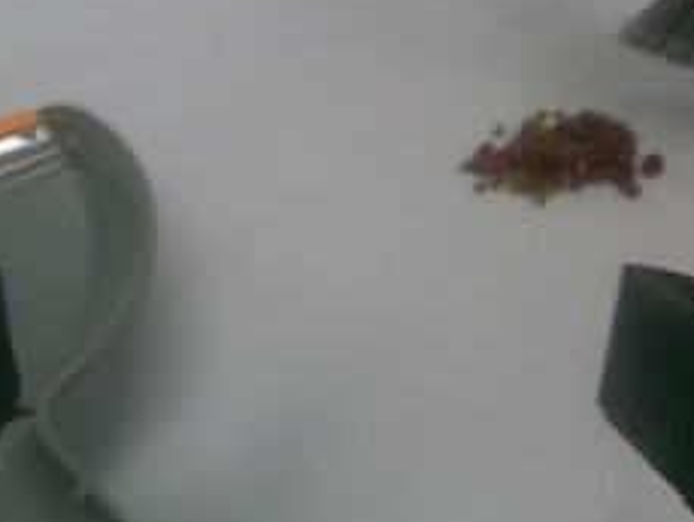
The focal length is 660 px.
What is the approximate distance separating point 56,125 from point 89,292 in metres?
0.08

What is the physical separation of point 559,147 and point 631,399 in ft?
0.71

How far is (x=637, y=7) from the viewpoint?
43.6cm

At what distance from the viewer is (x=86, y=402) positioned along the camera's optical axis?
6.70 inches

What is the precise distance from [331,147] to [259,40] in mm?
92

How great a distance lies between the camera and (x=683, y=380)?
86 millimetres

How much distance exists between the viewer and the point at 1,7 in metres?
0.31

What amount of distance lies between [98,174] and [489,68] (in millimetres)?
213

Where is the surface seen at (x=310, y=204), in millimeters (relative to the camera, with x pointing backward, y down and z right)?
(-246, -21, -14)

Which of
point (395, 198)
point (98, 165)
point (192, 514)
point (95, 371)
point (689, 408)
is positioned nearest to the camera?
point (689, 408)

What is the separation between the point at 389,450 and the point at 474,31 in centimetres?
26.8

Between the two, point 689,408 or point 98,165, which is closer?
point 689,408

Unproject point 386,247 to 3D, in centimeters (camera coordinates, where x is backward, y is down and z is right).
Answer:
(-23.7, -0.5, 1.3)

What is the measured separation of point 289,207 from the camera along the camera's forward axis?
243mm

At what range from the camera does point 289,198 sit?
24.6 centimetres

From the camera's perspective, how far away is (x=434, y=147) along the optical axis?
0.941 feet

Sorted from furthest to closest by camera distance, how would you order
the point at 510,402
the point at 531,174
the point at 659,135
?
the point at 659,135 > the point at 531,174 > the point at 510,402

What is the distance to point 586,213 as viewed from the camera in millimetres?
272

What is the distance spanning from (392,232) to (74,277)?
0.369 ft

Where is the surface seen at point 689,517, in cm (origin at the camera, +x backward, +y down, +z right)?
(-18.7, 6.7, 8.8)

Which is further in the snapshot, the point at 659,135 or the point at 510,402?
the point at 659,135

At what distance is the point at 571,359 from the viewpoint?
0.713ft

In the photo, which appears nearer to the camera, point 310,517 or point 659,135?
point 310,517
